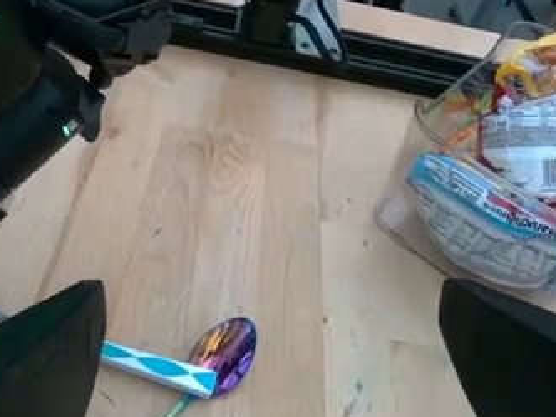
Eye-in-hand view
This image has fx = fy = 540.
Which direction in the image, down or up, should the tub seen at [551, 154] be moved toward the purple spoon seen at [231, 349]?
down
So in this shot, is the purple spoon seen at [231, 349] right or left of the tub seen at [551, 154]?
left
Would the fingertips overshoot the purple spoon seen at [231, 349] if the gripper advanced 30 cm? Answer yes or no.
yes
